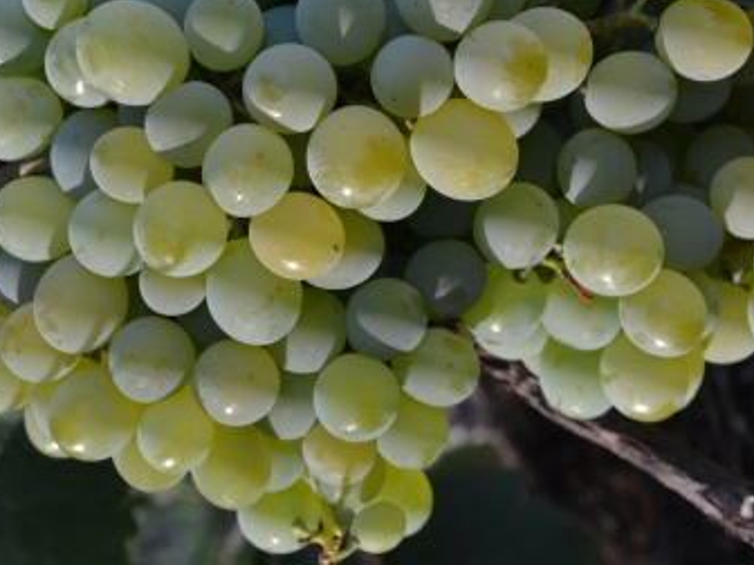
> Give the depth of the yellow-green grape located at (465, 151) relative to the camera. Report lengths in metres. Round it. Reply in plain English.
Relative to the camera, the yellow-green grape located at (465, 151) sits at a depth of 0.21 m.
> How much is the distance from the green grape located at (133, 52) to the yellow-green grape located at (465, 151), in metres? Round it. Reply in plain English.
From the green grape located at (133, 52) to the yellow-green grape located at (465, 151) it is 0.05 m.
> What's the depth of the green grape located at (133, 52) in this frame, in metres? Round it. Reply in plain English.
The distance from the camera to the green grape located at (133, 52) comes out to 0.21 m.
> What is the distance between the camera and the spot at (129, 344), in metres? Round it. Reply in plain English.
From where the picture was taken, the spot at (129, 344) is about 0.22 m away.
> Need depth of the spot at (68, 189) from the camera. Report lengths in metres. Round it. Reply in plain English.
The image puts the spot at (68, 189) at a depth of 0.23 m.
